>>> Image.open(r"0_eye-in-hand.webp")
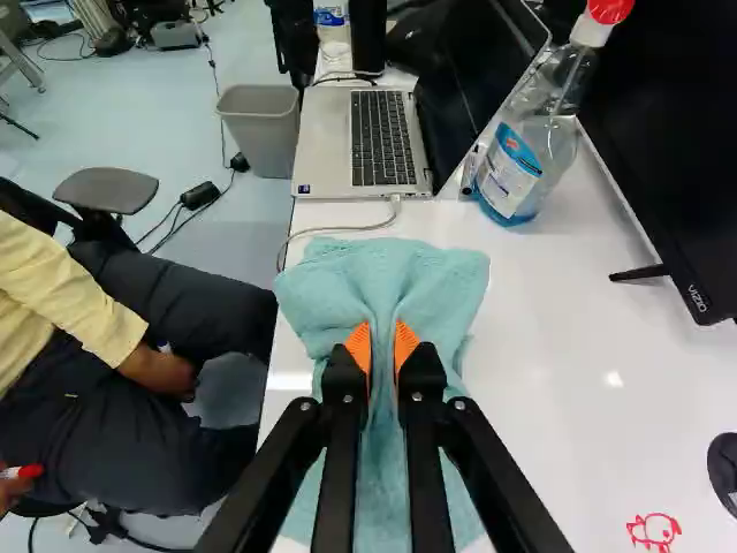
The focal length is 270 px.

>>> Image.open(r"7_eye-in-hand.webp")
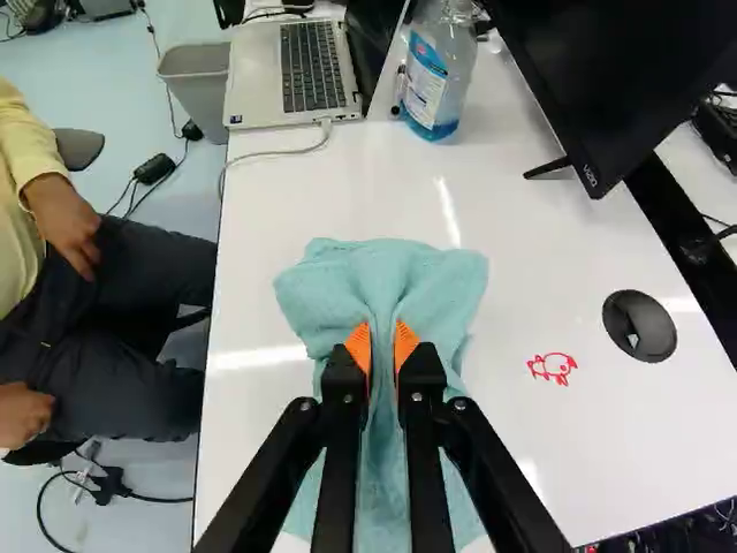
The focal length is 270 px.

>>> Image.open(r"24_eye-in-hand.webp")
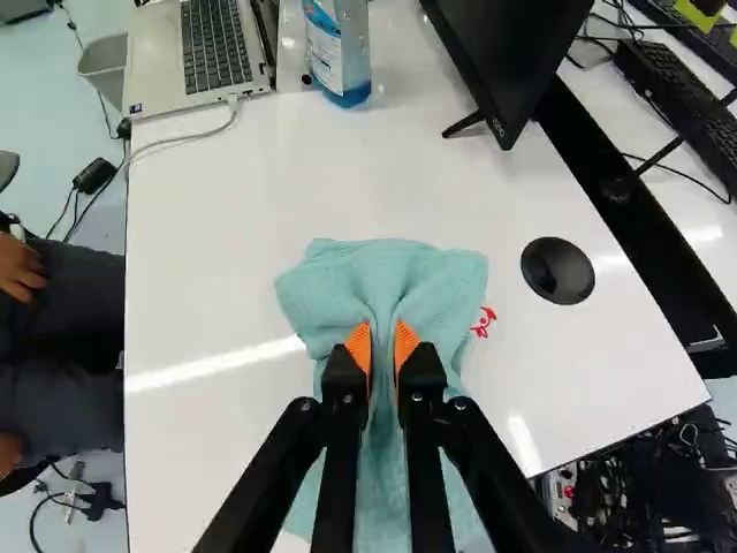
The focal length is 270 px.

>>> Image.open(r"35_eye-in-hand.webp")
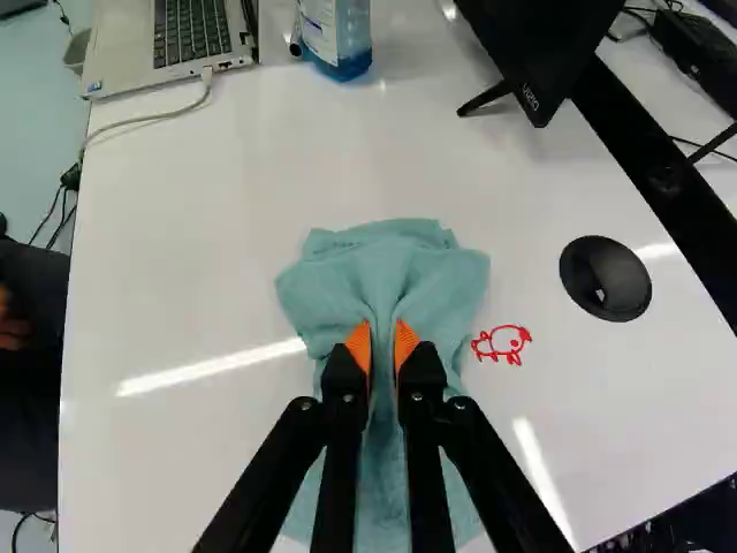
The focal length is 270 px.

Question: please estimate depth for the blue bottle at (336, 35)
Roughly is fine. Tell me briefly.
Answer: Maybe 30 cm.

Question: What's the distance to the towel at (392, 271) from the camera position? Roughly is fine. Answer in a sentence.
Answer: The depth is 20 cm.

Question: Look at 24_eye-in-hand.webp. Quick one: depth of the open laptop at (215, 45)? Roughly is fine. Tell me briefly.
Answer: Looks like 45 cm.

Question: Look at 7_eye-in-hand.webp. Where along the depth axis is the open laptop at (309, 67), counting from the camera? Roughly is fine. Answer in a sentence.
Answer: It's roughly 49 cm from the lens.

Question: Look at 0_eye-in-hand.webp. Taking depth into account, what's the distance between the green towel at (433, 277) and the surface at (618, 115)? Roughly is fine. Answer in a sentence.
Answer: That's roughly 44 cm.

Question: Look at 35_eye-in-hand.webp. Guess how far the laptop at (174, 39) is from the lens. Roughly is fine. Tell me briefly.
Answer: 36 cm or so.

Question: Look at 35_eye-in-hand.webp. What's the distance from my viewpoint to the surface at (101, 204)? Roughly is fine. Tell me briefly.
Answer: Estimated at 28 cm.

